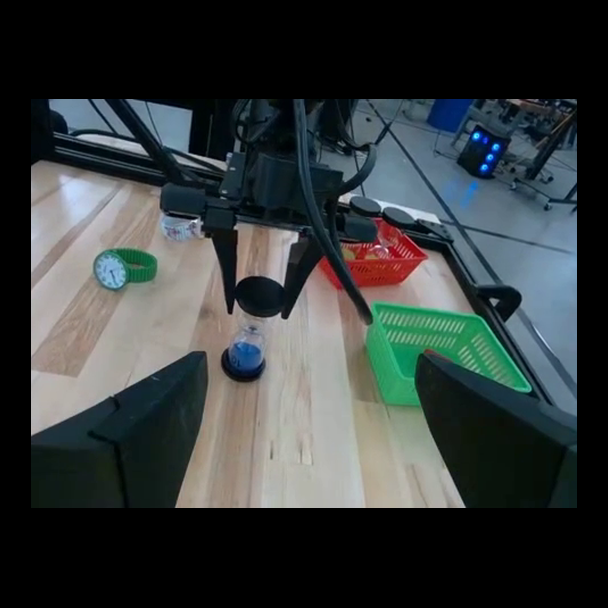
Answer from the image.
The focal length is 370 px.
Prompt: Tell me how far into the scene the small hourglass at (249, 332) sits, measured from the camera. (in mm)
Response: 354

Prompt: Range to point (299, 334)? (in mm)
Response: 443

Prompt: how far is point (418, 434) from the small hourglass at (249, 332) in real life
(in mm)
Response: 200

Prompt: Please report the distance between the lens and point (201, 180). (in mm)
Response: 635

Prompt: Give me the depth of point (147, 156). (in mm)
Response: 647

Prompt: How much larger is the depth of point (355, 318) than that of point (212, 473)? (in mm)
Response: 207

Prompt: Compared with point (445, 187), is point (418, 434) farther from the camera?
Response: no

